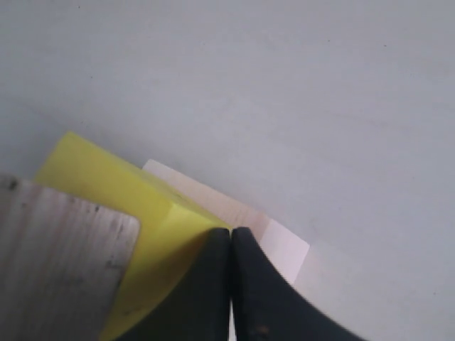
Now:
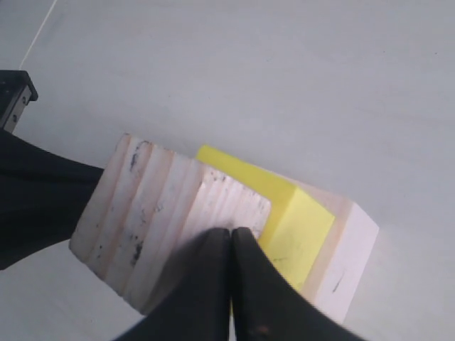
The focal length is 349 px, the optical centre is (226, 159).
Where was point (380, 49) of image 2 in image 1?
[323, 37]
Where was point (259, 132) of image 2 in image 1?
[185, 126]
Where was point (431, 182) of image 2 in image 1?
[369, 192]
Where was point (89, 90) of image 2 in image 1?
[0, 68]
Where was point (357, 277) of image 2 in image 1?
hidden
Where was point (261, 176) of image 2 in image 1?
[131, 182]
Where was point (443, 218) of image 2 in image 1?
[380, 236]
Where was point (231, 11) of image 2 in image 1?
out of view
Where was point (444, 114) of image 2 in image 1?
[388, 115]
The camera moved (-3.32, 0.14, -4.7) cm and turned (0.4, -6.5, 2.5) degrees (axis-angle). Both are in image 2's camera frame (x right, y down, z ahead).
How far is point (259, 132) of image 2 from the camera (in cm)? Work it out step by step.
Match in image 1: (185, 126)
Lens distortion: small
Without the rotation = (185, 126) rotated by (-0.4, 6.5, -2.5) degrees = (223, 130)
Parallax in x = 223 - 259 = -36 px
Pixels from centre = 223 - 226 = -3 px
Depth = (focal length * move right - pixels from centre * move ahead) / parallax = (349 * (-3.32) - (-3) * (-4.7)) / (-36) = (-1158.68 - 14.1) / (-36) = -1172.78 / (-36) = 32.6 cm
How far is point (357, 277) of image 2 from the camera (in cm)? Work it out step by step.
Match in image 1: hidden, so can't triangulate
Depth ≈ 24.0 cm
